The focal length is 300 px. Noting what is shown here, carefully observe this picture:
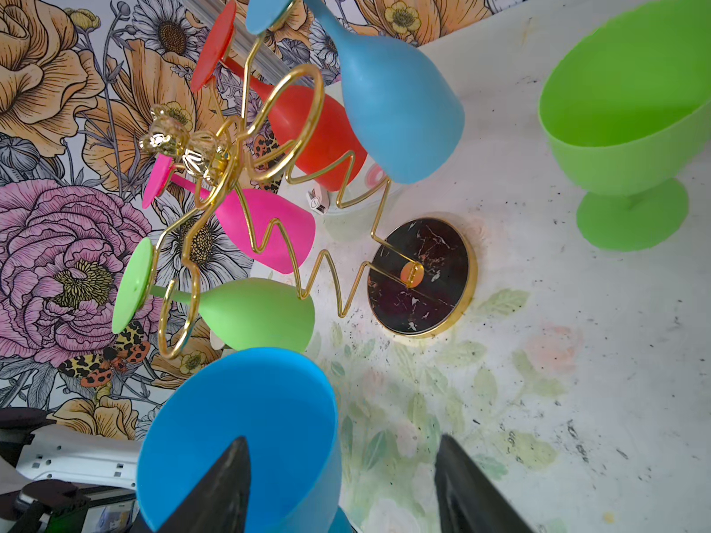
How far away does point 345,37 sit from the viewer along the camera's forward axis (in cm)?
20.8

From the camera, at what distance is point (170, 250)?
0.673m

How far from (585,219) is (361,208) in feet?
1.050

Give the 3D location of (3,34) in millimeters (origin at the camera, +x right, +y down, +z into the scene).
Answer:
(-559, -346, 469)

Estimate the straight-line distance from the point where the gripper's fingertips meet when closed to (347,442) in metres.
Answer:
0.374

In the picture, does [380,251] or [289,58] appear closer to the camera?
[380,251]

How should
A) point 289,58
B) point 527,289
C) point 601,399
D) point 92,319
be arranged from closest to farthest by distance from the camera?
point 601,399 → point 527,289 → point 92,319 → point 289,58

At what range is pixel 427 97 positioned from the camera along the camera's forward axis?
23.5 cm

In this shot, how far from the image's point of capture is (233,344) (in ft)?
0.939

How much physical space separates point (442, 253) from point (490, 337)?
10.9 centimetres

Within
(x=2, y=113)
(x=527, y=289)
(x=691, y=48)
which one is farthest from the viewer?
(x=2, y=113)

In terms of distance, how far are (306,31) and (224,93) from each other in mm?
229

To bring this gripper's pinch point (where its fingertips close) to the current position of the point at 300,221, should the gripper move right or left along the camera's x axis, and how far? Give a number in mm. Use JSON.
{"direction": "left", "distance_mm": 62}

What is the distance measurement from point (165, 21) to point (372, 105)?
2.152 feet

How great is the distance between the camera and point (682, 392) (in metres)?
0.238

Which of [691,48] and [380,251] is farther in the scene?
[380,251]

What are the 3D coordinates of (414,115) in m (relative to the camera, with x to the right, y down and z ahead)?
(0.044, -0.107, 0.235)

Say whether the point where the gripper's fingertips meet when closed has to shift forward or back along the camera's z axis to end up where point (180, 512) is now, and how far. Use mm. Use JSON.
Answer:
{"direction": "back", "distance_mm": 31}

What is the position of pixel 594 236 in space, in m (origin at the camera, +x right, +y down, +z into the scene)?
(0.233, -0.027, 0.305)

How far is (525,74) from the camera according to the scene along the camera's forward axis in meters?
0.409

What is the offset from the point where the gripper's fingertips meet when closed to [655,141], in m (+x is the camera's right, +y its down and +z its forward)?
(0.159, -0.115, 0.073)

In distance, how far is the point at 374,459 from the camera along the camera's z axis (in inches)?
15.08

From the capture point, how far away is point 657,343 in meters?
0.255

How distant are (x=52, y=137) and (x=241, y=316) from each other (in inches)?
22.03

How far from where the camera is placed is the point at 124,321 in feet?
0.703

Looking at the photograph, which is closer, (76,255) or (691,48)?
(691,48)

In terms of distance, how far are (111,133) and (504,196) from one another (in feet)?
2.315
